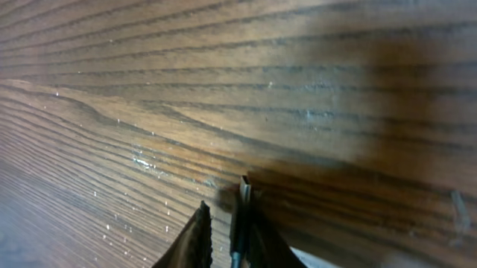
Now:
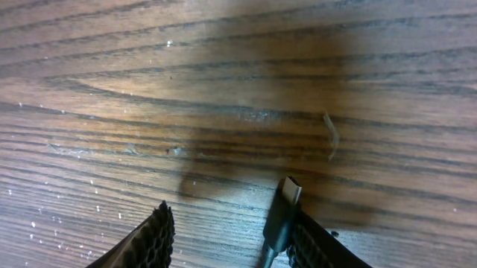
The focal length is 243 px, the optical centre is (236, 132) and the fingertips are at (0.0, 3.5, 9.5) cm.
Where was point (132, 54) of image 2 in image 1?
[229, 90]
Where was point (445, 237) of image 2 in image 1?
out of view
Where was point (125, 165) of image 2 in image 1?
[201, 195]
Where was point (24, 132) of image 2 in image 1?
[117, 145]
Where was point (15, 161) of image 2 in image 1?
[104, 169]
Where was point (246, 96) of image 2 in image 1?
[348, 151]
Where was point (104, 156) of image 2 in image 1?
[183, 182]
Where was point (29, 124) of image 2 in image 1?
[122, 139]
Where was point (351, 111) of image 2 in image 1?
out of view
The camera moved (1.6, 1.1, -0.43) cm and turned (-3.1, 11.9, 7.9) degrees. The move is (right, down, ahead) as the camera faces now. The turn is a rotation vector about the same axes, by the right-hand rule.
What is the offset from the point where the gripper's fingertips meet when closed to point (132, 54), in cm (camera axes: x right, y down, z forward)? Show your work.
In image 1: (229, 90)
Lens distortion: small
Corrected for the turn = (229, 90) rotated by (3.1, -11.9, -7.9) degrees = (170, 80)
Parallax in x = 170 - 132 = 38 px
Pixels from centre = 170 - 236 = -66 px
Depth = (focal length · move right - pixels from centre · move ahead) / parallax = (243 · 1.6 - (-66) · (-0.43)) / 38 = (388.8 - 28.38) / 38 = 360.42 / 38 = 9.5 cm
Right of the camera = (x - centre x) · depth / focal length = (132 - 236) · 9.5 / 243 = -4.1 cm
Down from the camera = (y - centre y) · depth / focal length = (54 - 132) · 9.5 / 243 = -3.0 cm
From the fingertips = (right, down, depth) - fingertips = (-4.1, -3.0, 9.5) - (0.0, 3.5, 9.5) = (-4.1, -6.5, 0.0) cm
Would the fingertips close on that exact spot? no
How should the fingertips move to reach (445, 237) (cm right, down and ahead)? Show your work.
In image 1: out of view, so can't triangulate
Depth by eye ≈ 8.5 cm
Right of the camera = (x - centre x) · depth / focal length = (445 - 236) · 8.5 / 243 = 7.3 cm
Down from the camera = (y - centre y) · depth / focal length = (237 - 132) · 8.5 / 243 = 3.7 cm
From the fingertips = (right, down, depth) - fingertips = (7.3, 3.7, 8.5) - (0.0, 3.5, 9.5) = (7.3, 0.2, -1.0) cm
Would the fingertips close on that exact spot? no
